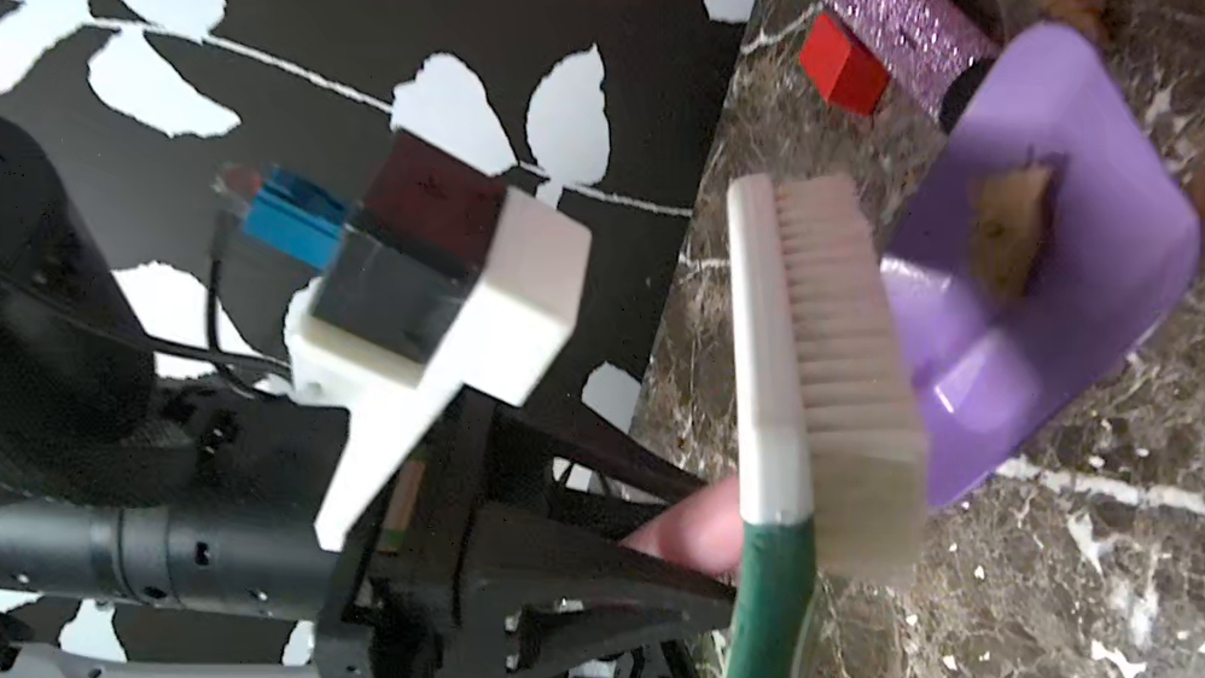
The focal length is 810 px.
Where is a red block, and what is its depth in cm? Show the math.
Position in the image: (851, 81)
Endpoints: (806, 37), (877, 103)
Apparent size = sqrt((877 - 806)^2 + (103 - 37)^2) = 97 px
Physical size: about 5.5 cm
Depth = focal length * physical size / apparent size = 810 * 5.5 / 97 = 45.9 cm
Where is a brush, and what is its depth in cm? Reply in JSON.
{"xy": [827, 423], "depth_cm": 11.9}
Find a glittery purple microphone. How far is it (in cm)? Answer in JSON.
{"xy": [900, 16], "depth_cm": 35.7}
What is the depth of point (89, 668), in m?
0.399
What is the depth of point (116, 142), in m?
0.584
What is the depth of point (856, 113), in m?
0.433
